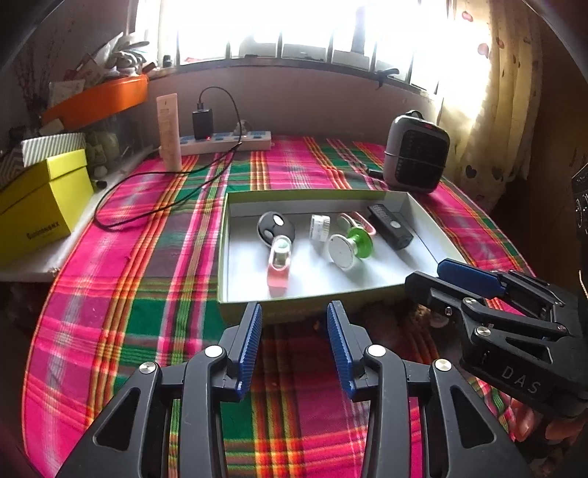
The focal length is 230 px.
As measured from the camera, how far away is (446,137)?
0.29m

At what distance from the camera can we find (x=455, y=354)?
15.3 centimetres

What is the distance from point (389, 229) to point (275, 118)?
483mm

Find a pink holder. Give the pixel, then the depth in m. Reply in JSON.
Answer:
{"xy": [279, 268], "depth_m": 0.190}

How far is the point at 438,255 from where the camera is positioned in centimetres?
23.2

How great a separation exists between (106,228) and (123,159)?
0.29 metres

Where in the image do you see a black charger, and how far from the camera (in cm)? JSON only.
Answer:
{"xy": [203, 124], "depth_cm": 40.6}

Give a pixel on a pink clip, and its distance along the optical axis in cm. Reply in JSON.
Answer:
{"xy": [354, 220], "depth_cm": 25.5}

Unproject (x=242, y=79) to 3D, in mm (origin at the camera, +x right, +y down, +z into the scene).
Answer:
(-134, -447, 460)

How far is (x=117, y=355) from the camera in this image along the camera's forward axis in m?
0.13

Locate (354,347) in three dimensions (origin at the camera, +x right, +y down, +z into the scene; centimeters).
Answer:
(2.4, 3.8, 8.1)

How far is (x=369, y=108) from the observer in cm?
55.7

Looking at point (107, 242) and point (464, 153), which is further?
point (464, 153)

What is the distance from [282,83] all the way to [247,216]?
0.46 m

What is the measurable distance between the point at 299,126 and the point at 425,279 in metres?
0.58

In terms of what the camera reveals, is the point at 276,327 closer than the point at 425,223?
Yes

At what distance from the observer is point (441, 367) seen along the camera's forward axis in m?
0.06

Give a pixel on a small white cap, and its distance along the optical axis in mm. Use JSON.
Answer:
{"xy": [318, 227], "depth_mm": 226}

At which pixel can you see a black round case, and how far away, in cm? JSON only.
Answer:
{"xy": [276, 227], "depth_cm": 22.4}

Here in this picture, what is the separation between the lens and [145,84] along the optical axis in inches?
14.06

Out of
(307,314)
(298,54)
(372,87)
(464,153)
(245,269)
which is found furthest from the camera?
(464,153)

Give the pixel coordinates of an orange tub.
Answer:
(99, 99)

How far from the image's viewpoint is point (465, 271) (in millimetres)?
132
